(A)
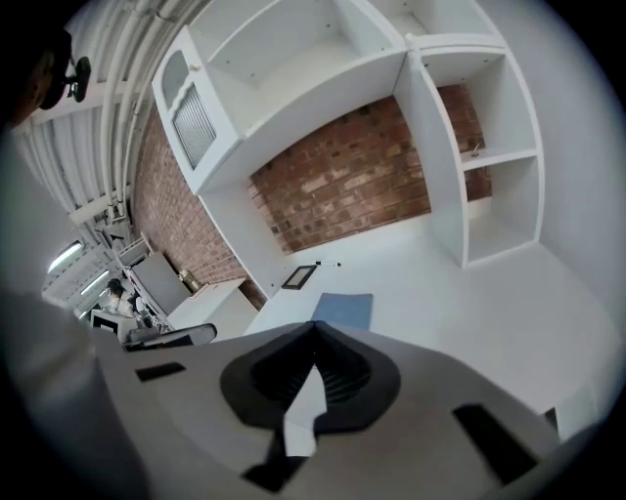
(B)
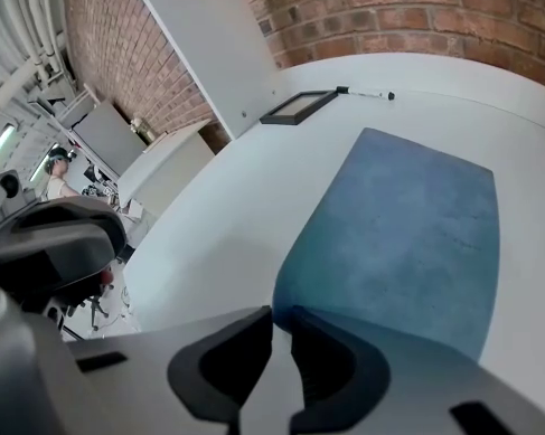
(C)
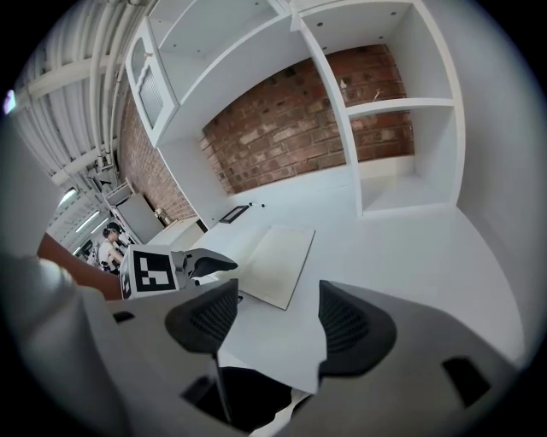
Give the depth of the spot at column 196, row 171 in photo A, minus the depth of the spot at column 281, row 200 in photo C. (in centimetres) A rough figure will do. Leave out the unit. -25
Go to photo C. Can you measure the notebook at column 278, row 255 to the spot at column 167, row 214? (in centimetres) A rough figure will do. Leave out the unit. 224
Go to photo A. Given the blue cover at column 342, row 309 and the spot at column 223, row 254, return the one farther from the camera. spot at column 223, row 254
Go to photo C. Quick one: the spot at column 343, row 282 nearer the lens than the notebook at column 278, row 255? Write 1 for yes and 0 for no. 1
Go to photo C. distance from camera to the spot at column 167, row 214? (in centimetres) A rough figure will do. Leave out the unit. 173
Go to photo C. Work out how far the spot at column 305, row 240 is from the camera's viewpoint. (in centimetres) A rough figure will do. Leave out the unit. 33
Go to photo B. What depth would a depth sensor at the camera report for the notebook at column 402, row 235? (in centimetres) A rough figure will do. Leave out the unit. 12
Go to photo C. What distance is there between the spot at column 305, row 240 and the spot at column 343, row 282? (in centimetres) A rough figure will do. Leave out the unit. 15
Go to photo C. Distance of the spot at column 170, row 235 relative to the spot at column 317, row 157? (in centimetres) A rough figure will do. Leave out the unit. 149
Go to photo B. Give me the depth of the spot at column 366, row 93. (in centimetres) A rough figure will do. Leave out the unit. 28
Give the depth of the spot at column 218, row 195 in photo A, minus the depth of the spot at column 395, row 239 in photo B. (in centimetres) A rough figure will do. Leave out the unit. 39
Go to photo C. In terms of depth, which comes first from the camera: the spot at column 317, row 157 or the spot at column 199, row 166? spot at column 317, row 157
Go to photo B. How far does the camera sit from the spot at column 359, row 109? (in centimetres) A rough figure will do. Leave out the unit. 26
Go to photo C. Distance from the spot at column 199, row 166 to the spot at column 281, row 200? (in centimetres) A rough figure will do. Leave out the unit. 51
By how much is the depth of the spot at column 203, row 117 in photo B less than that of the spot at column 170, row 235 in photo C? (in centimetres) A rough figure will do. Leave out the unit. 22
